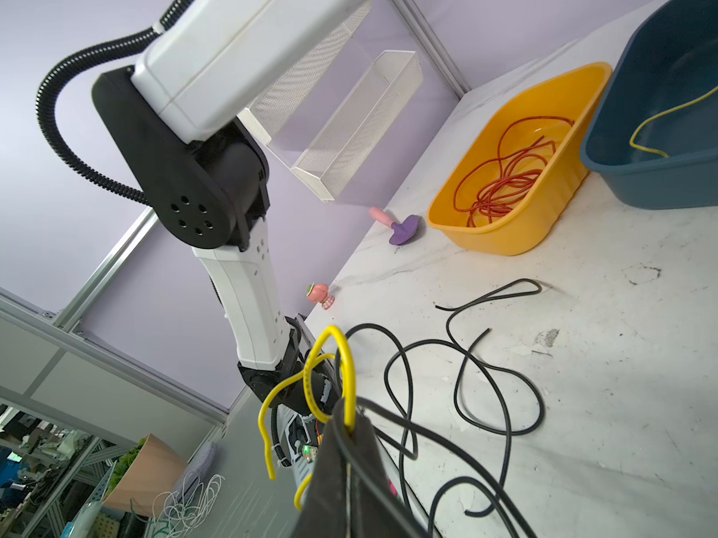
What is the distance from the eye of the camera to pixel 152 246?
2.047ft

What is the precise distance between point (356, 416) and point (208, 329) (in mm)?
709

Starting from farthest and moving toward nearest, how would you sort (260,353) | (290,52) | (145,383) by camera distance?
(145,383) > (260,353) > (290,52)

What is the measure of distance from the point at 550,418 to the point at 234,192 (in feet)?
1.008

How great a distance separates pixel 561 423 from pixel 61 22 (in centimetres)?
89.9

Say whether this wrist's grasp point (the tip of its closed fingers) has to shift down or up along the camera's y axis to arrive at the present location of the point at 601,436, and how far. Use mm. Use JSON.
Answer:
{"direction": "down", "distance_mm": 63}

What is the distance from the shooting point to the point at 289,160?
695 millimetres

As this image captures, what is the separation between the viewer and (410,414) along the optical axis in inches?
13.77

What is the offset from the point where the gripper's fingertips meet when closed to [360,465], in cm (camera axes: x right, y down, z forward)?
(0.6, -0.4, -2.3)

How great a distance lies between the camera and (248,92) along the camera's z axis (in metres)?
0.183

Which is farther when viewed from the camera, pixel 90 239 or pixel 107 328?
pixel 107 328

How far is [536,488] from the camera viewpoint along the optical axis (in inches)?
9.21

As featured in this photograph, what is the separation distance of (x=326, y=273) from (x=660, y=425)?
651 millimetres

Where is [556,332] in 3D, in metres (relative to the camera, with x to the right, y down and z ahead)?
(0.180, 0.054, 0.287)

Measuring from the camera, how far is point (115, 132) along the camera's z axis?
189 mm

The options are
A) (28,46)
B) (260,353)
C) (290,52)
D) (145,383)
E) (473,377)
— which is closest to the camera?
(290,52)

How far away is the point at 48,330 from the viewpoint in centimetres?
56.1

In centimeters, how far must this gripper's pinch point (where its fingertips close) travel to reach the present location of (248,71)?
18.6

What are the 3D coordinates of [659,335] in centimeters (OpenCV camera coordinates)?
(22.0, 4.5, 23.4)

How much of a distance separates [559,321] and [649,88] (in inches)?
10.89

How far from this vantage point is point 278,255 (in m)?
0.730

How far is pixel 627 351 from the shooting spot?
24.2 cm

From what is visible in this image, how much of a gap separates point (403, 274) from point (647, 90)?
36.3 centimetres

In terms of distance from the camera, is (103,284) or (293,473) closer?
(293,473)

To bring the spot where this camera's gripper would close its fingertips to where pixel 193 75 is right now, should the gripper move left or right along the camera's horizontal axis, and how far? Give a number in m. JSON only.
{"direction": "left", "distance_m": 0.096}

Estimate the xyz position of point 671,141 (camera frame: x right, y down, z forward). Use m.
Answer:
(0.307, -0.118, 0.308)
